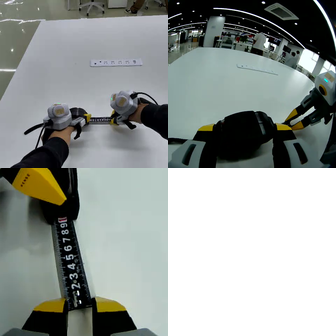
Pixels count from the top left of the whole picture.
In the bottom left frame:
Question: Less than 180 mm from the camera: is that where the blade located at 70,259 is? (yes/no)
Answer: Yes.

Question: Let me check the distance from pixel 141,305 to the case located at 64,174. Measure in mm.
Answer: About 159 mm.

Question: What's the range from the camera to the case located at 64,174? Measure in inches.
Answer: About 4.6 in from the camera.

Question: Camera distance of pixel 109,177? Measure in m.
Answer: It's 0.203 m away.

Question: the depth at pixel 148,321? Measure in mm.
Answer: About 124 mm.

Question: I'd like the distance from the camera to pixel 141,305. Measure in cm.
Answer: That's 13.1 cm.

